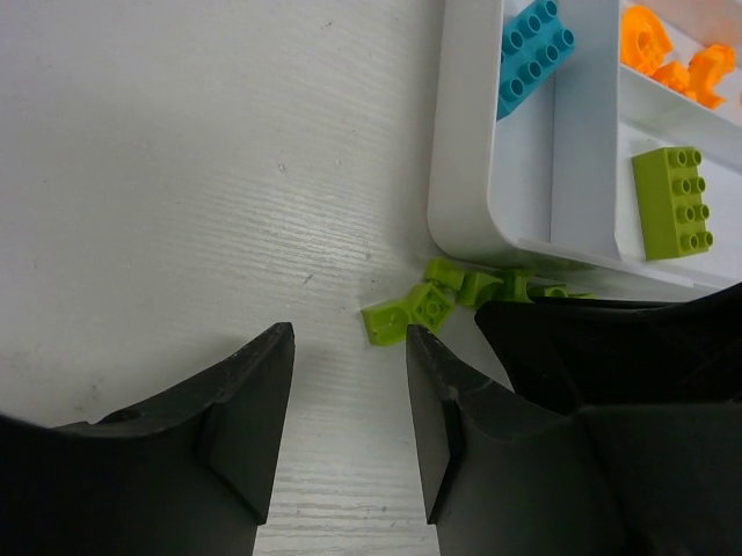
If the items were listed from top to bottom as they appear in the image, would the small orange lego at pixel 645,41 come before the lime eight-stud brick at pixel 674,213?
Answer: yes
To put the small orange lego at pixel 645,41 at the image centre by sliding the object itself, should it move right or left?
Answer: left
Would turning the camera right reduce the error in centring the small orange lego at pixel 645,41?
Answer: yes
